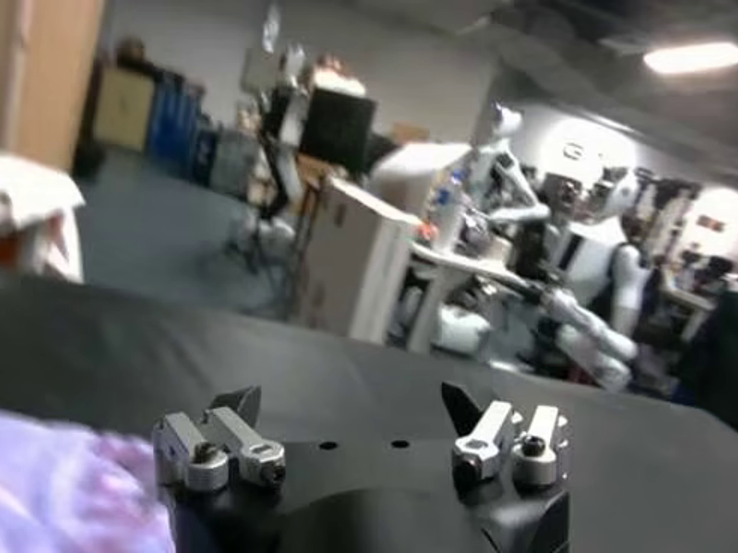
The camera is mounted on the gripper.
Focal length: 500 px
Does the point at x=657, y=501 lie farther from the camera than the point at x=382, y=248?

No

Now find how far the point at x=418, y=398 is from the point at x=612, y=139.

5.78 meters

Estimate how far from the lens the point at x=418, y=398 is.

0.54 meters

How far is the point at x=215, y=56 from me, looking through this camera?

5.67 meters

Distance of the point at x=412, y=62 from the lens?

5.65 meters

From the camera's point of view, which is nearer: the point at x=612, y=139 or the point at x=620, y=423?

The point at x=620, y=423

